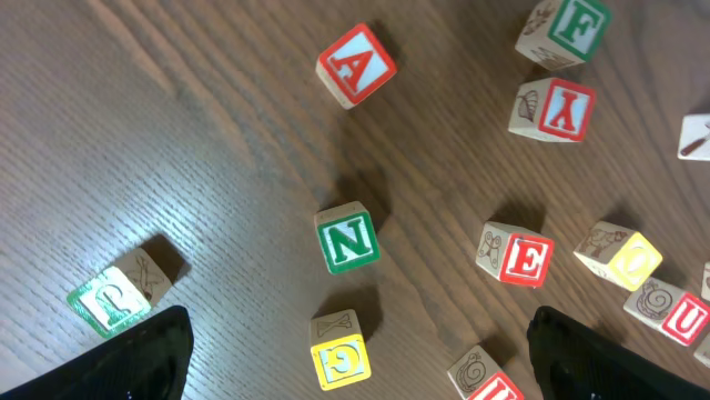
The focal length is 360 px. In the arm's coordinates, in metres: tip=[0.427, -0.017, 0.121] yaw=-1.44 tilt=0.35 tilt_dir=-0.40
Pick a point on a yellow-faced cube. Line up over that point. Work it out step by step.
Yellow-faced cube: pixel (338, 351)
Where the gripper would land: (322, 234)
Error right in the picture ≈ 0.009 m
Error up in the picture ≈ -0.069 m
Picture right, in the arm's axes = (cos(yaw), sin(yaw)) = (cos(-1.44), sin(-1.44)) = (0.130, -0.991)
Picture up, in the arm's axes = (-sin(yaw), cos(yaw)) = (0.991, 0.130)
Move = error right · picture right + error up · picture up = 0.009 · (0.130, -0.991) + (-0.069) · (0.991, 0.130) = (-0.067, -0.018) m
New position = tip + move = (0.427, -0.017) + (-0.067, -0.018) = (0.360, -0.035) m
Distance to move = √((-0.067)² + (-0.018)²) = 0.069 m
Lined up before moving (within 0.02 m)? 0.069 ≥ 0.02, so no
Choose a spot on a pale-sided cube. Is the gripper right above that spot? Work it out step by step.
Pale-sided cube: pixel (550, 116)
Where the gripper would land: (322, 234)
Error right in the picture ≈ 0.128 m
Error up in the picture ≈ 0.065 m
Picture right, in the arm's axes = (cos(yaw), sin(yaw)) = (cos(-1.44), sin(-1.44)) = (0.130, -0.991)
Picture up, in the arm's axes = (-sin(yaw), cos(yaw)) = (0.991, 0.130)
Move = error right · picture right + error up · picture up = 0.128 · (0.130, -0.991) + 0.065 · (0.991, 0.130) = (0.081, -0.118) m
New position = tip + move = (0.427, -0.017) + (0.081, -0.118) = (0.508, -0.135) m
Distance to move = √(0.081² + (-0.118)²) = 0.143 m
Lined up (within 0.02 m)? 0.143 ≥ 0.02, so no
